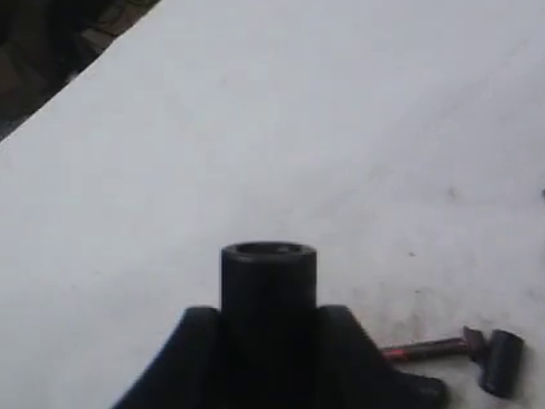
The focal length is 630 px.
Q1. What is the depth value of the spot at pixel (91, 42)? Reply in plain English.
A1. I'd say 194.1 centimeters.

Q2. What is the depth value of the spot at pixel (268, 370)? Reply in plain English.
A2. I'd say 10.8 centimeters.

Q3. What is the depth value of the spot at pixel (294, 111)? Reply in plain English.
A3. I'd say 55.6 centimeters.

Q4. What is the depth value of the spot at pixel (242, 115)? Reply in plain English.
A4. I'd say 58.5 centimeters.

